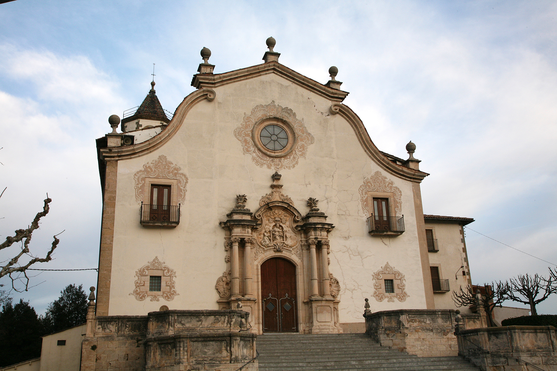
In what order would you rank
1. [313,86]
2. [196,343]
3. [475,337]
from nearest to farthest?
[196,343] < [475,337] < [313,86]

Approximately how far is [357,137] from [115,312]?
1260 centimetres

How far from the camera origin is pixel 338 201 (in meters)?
21.7

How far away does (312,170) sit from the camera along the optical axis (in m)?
21.9

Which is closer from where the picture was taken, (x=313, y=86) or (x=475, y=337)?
(x=475, y=337)

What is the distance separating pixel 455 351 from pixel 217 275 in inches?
346

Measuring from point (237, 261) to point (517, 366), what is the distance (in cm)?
999

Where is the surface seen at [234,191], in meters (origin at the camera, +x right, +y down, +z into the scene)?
(-1.79, 0.25, 20.64)

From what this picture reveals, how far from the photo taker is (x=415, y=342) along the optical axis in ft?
54.0

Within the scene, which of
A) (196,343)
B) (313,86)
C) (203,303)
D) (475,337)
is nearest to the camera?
(196,343)

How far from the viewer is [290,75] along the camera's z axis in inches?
901

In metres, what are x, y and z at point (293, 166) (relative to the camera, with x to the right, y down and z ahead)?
(0.64, -0.82, 21.73)

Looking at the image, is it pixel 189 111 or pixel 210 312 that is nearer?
pixel 210 312

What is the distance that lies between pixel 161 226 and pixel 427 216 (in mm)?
15521

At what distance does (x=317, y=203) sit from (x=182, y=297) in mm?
6745

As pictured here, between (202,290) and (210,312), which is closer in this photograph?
(210,312)

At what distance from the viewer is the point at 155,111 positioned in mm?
39125

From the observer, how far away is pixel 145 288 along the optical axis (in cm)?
1838

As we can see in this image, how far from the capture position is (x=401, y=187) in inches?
904

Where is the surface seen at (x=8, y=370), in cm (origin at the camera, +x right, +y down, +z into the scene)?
(-1303, 894, 2442)

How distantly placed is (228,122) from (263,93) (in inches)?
86.6

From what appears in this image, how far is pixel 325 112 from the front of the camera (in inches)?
909

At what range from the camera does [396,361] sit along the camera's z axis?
15328mm
